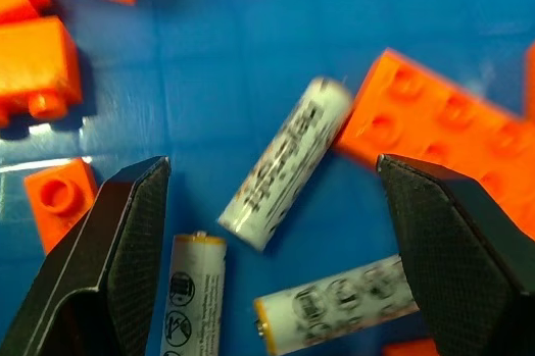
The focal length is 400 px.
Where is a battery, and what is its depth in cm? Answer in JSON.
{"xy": [261, 203], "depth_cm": 10.3}
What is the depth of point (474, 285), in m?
0.07
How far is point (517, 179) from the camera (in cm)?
10.7
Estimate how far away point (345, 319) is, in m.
0.10
